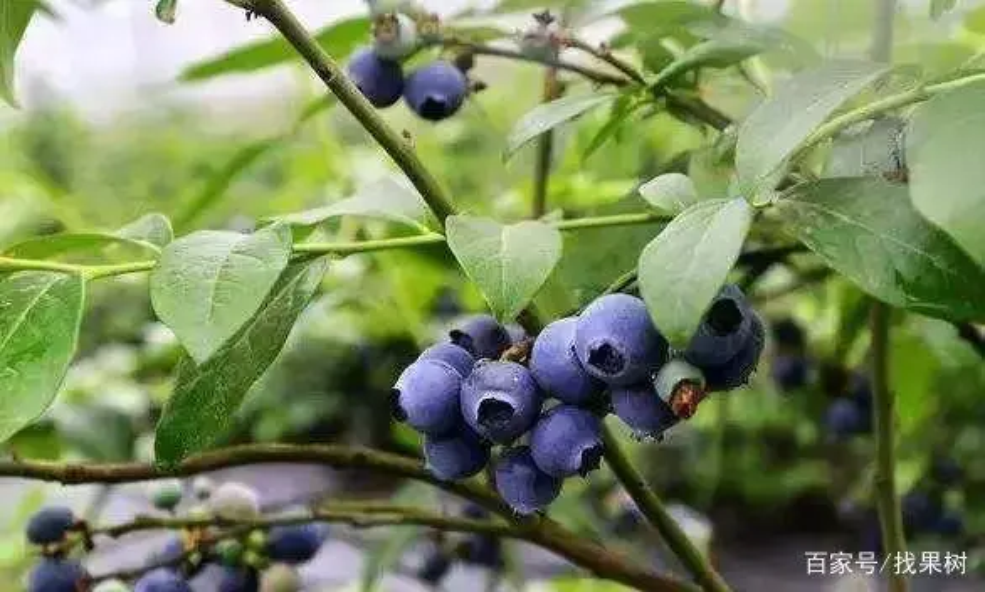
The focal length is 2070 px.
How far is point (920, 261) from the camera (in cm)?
33.1
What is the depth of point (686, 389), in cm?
33.0
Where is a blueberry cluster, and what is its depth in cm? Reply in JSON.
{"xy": [563, 391], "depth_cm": 34.6}
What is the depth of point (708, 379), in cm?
33.9
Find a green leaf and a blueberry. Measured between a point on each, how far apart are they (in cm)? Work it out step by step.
Green leaf: pixel (231, 369), depth ≈ 38.0 cm
Blueberry: pixel (619, 340), depth ≈ 32.9 cm
Difference in the image plane ≈ 6.8 cm
Depth difference = 38.0 - 32.9 = 5.1 cm
Total distance = √(difference in the image plane² + depth difference²) = √(6.8² + 5.1²) = 8.5 cm
